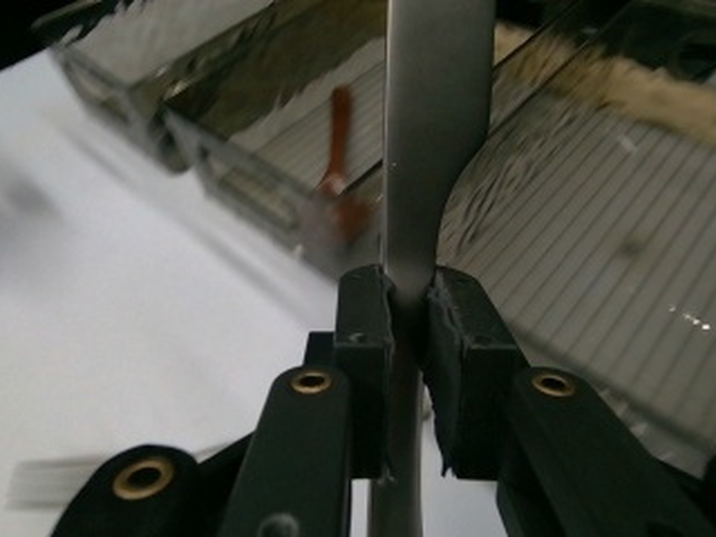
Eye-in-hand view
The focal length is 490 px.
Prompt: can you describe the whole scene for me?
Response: a black two-jawed gripper is clamped onto a flat silver utensil in the middle of the view. behind it is a white surface and a metal container with ridged compartments, one of which has a reddish-brown item in it. the background is a bit blurry.

Prompt: From where this photo was taken, how far away is the knife seen at (435, 124) (centimeters)? Format: JSON
Response: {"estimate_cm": 8.6}

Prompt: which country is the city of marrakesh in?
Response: marrakesh is in morocco.

Prompt: i need the depth for point (48, 249)
Give it in centimeters. Format: JSON
Response: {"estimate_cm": 34.0}

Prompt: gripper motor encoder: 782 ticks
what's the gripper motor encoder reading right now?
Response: 782 ticks

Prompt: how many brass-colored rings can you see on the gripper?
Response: three

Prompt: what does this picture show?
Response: a black gripper is holding a metal utensil that looks like a table knife upright, above a white surface with a compartmented metal rack or tray.

Prompt: What's the camera's distance to point (66, 421) (centimeters)? Format: JSON
Response: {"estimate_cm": 25.7}

